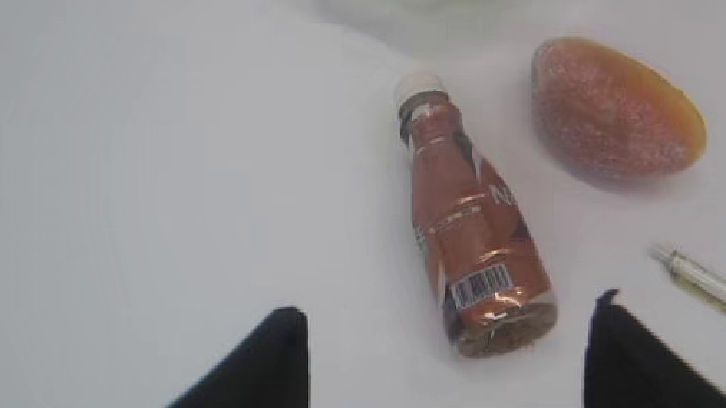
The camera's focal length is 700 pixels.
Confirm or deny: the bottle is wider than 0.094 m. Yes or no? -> No.
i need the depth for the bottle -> About 0.329 m.
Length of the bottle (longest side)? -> About 0.165 m.
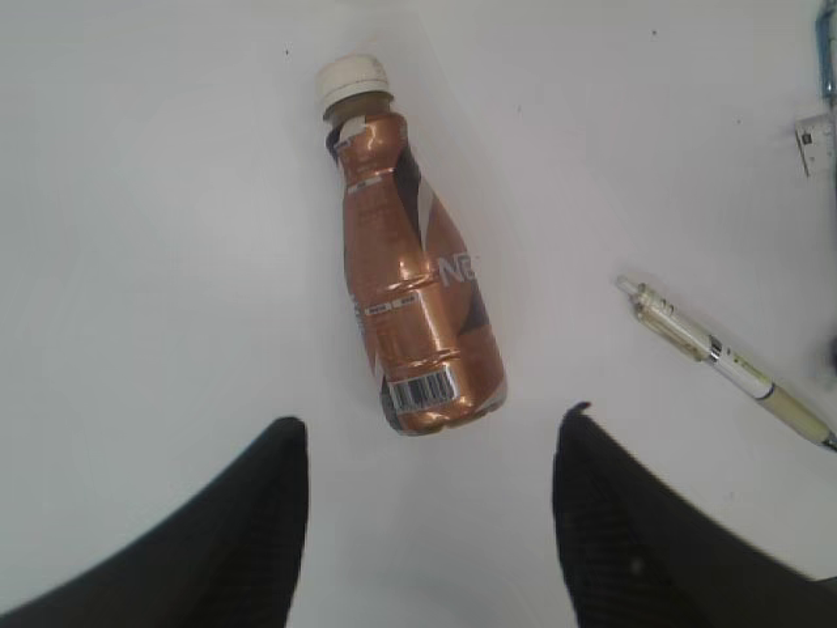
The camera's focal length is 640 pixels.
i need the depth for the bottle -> About 0.263 m.
